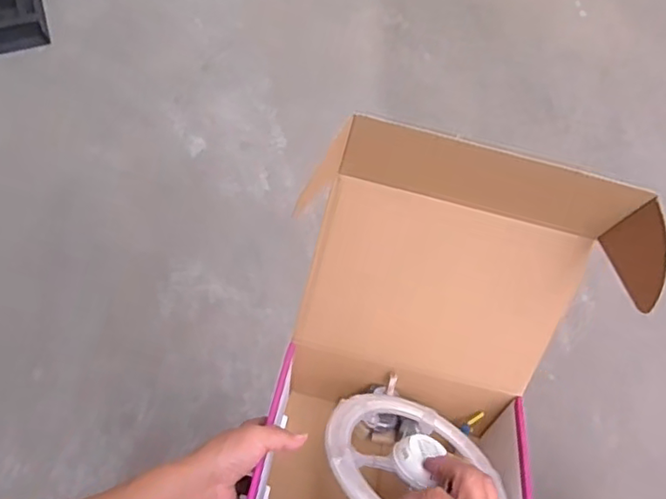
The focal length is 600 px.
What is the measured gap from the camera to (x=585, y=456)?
1391 millimetres

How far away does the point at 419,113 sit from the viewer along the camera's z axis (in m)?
1.676

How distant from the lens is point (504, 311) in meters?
0.589

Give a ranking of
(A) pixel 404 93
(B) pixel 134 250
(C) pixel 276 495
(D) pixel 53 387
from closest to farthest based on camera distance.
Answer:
(C) pixel 276 495
(D) pixel 53 387
(B) pixel 134 250
(A) pixel 404 93

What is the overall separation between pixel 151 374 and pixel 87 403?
144 mm

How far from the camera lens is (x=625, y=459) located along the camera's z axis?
1.438 meters

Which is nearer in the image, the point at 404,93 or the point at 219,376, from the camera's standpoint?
the point at 219,376

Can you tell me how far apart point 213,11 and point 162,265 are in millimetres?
761

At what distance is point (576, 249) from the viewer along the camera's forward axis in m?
0.547

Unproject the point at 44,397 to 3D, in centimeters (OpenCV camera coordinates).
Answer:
(-62.4, 32.0, 126.3)

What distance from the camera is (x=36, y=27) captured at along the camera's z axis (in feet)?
5.217

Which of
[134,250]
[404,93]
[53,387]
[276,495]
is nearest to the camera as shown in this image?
[276,495]

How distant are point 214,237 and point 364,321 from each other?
89.9 centimetres

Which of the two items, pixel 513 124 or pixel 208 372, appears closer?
pixel 208 372

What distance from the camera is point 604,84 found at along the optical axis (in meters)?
1.704

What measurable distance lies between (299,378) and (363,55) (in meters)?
1.195

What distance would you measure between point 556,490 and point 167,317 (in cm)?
97.7

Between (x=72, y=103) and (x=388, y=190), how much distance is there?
1.281 meters

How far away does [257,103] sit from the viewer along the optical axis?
5.270 ft

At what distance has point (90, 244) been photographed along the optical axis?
1.386m

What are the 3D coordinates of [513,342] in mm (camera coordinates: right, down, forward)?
(178, 93, 595)

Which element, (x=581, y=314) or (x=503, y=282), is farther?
(x=581, y=314)

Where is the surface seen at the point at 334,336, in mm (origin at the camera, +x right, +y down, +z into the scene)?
(1, 88, 604)
